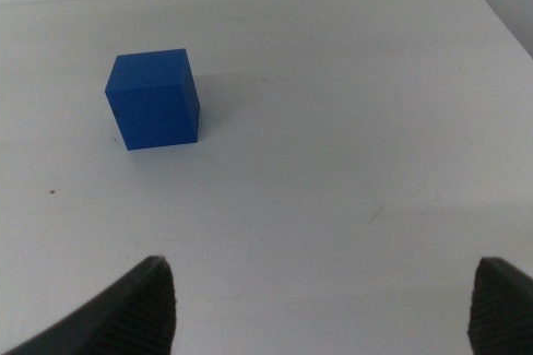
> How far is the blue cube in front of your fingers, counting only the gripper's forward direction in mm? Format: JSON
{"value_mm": 234}
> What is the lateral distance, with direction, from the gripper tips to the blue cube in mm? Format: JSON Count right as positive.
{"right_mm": -108}
